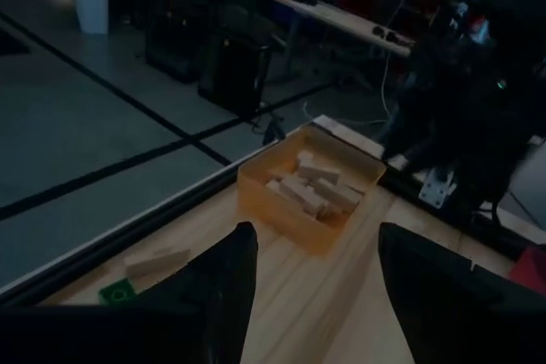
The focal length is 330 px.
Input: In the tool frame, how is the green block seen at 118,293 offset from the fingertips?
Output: left by 19.7 centimetres, down by 17.5 centimetres and forward by 19.4 centimetres
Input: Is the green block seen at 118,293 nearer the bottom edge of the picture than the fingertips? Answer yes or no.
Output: yes
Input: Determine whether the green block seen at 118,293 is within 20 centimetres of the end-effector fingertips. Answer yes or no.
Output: no
